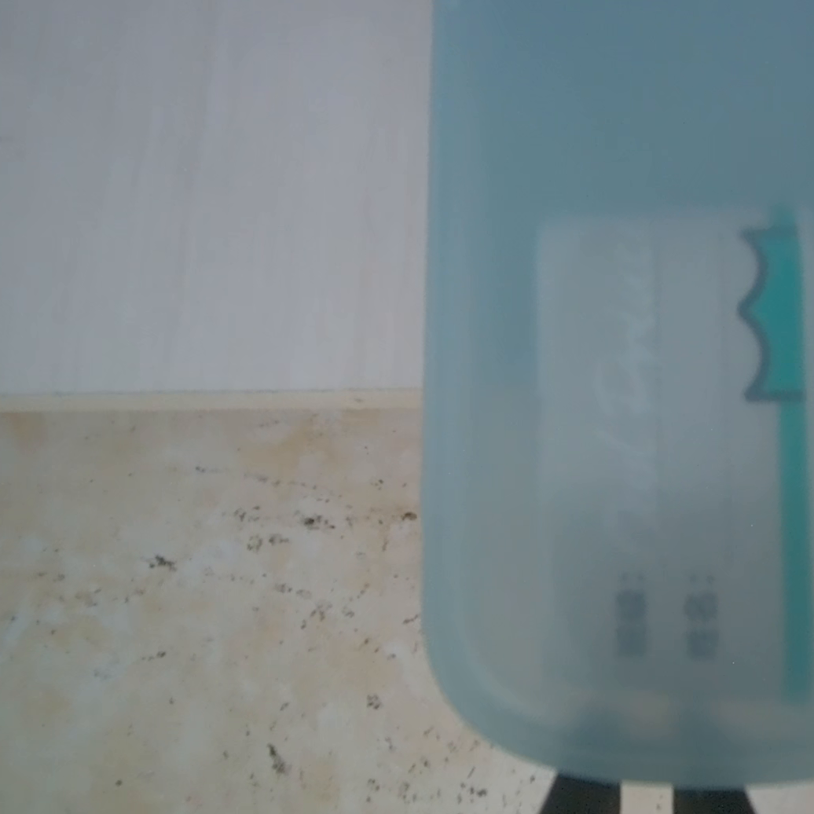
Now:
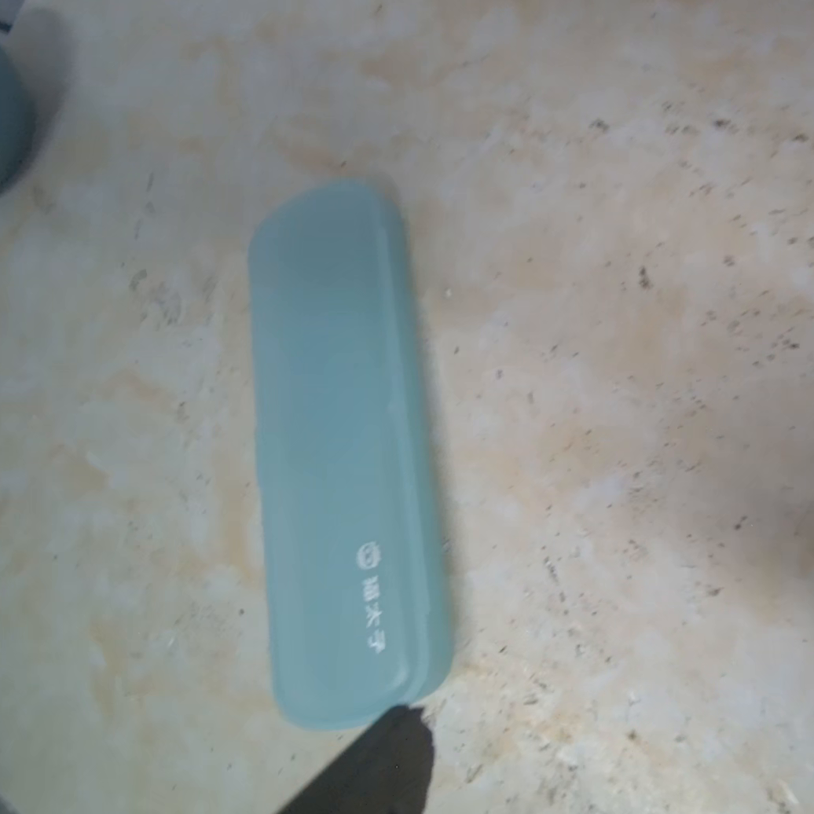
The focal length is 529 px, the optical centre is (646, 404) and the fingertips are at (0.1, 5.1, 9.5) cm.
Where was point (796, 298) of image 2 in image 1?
[463, 730]
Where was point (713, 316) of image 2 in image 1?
[376, 785]
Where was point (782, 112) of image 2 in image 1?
[378, 489]
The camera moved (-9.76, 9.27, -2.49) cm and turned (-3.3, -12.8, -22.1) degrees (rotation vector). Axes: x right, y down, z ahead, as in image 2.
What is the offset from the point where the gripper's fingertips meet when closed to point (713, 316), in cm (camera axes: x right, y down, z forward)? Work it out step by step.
Same point in image 1: (376, 785)
Lens distortion: small, but non-square pixels can throw off triangulation
Depth by eye ≈ 19.7 cm
Right of the camera ≈ 2.5 cm
Down from the camera ≈ -3.1 cm
Offset = (right, down, depth) − fingertips = (2.5, -3.1, 19.7) − (0.1, 5.1, 9.5) = (2.4, -8.2, 10.2) cm
Would closing now pinch that exact spot? no
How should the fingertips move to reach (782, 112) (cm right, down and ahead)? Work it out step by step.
Same point in image 1: (378, 489)
Lens distortion: small
Without the rotation = (378, 489) rotated by (3.3, 12.8, 22.1) degrees = (506, 377)
Disparity in x = 506 − 782 = -276 px
Pixels from centre = 506 − 646 = -140 px
Depth = (focal length × move right − pixels from centre × move ahead) ÷ disparity = (529 × (-9.76) − (-140) × (-2.49)) ÷ (-276) = (-5163.04 − 348.6) ÷ (-276) = -5511.64 ÷ (-276) = 20.0 cm
Right of the camera ≈ 5.1 cm
Down from the camera ≈ -10.3 cm
Offset = (right, down, depth) − fingertips = (5.1, -10.3, 20.0) − (0.1, 5.1, 9.5) = (5.0, -15.4, 10.5) cm
Would closing now pinch that exact spot? no
